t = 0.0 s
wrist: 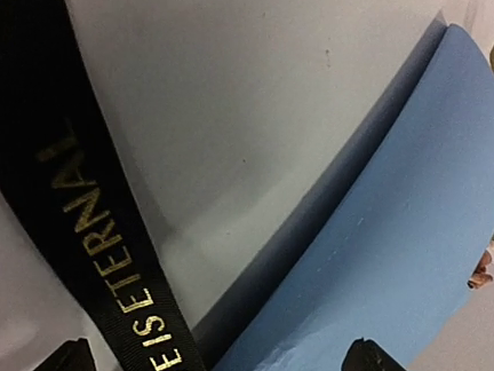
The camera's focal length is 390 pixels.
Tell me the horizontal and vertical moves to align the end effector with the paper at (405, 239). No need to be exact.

69mm right / 2mm up.

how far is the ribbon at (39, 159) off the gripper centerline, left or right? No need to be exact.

36mm left.

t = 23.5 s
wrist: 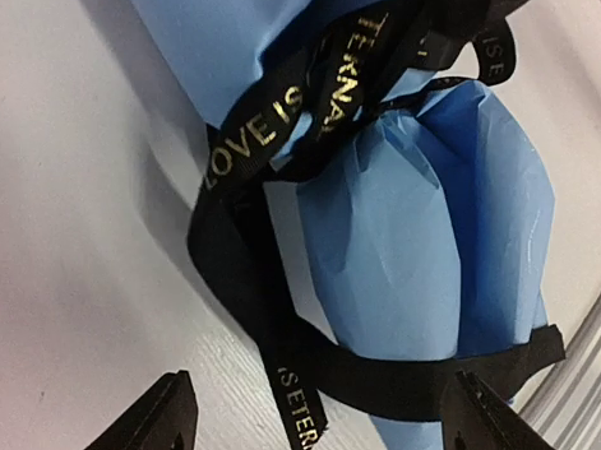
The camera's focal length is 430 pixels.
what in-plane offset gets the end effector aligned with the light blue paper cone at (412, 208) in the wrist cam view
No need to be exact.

31mm right / 10mm up.

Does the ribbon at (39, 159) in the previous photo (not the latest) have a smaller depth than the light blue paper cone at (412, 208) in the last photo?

Yes.

